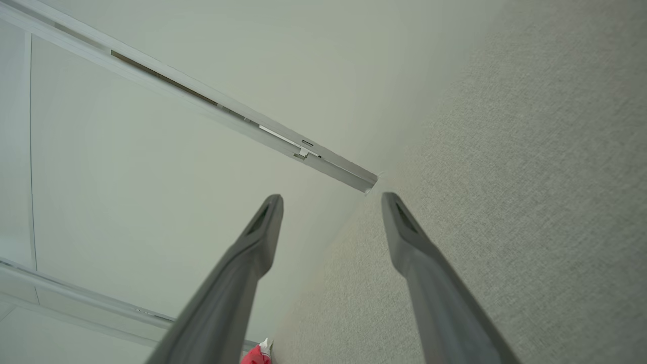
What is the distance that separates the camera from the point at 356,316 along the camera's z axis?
323 millimetres

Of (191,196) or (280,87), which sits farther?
(191,196)

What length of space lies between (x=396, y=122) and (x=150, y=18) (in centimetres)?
68.7

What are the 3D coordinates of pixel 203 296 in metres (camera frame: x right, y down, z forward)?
(-0.032, 0.031, 0.066)

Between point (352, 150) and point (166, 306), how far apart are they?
3.613ft

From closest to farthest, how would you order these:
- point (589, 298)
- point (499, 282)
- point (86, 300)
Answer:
point (589, 298) < point (499, 282) < point (86, 300)

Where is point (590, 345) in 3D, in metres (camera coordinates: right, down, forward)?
(0.147, 0.090, 0.127)

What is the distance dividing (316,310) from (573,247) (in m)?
0.386

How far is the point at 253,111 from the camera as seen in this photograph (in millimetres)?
703

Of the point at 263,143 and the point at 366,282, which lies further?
the point at 263,143

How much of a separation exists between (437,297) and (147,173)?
0.954 m

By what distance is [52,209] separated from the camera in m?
0.876

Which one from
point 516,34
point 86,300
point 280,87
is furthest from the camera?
point 86,300

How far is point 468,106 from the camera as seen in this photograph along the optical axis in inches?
12.35

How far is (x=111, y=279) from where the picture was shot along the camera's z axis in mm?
1035

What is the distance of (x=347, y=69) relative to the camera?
0.646 metres

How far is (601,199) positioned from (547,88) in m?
0.121

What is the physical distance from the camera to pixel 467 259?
0.705 ft

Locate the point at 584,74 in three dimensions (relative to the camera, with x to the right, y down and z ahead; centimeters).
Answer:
(21.2, -8.8, 19.2)

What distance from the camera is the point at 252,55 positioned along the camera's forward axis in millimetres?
635

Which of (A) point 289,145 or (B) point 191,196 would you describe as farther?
(B) point 191,196

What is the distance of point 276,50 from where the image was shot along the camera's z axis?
62.9 cm

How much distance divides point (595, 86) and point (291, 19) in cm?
59.7
